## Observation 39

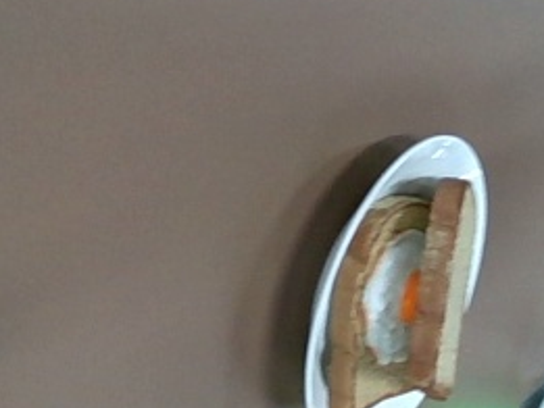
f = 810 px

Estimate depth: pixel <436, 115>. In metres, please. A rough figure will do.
~0.57m
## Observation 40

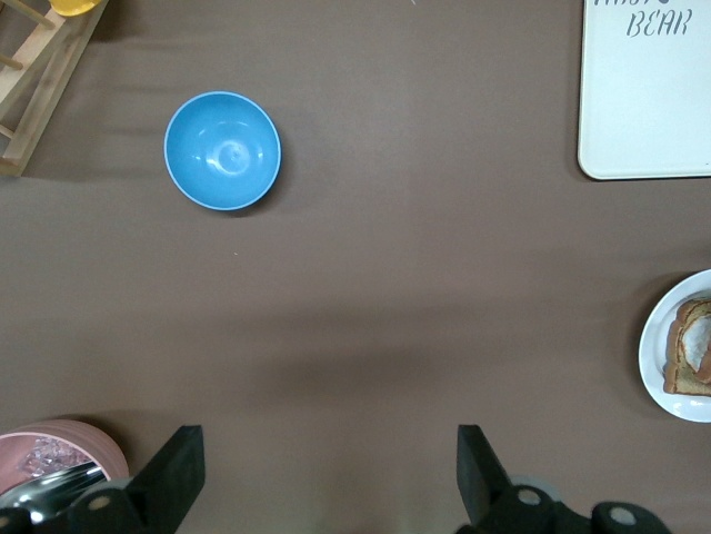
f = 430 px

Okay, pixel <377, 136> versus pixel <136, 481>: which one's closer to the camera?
Pixel <136, 481>
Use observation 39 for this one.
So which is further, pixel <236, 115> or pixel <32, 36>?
Pixel <236, 115>
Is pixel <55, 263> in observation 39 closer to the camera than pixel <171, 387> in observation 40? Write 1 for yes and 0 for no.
1
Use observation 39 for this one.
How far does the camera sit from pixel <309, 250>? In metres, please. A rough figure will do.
~0.48m
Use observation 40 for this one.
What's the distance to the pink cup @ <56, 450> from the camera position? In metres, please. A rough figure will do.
~0.57m
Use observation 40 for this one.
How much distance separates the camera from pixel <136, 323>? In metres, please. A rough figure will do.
~0.57m
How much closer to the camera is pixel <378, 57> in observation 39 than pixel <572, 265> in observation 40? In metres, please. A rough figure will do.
0.11m
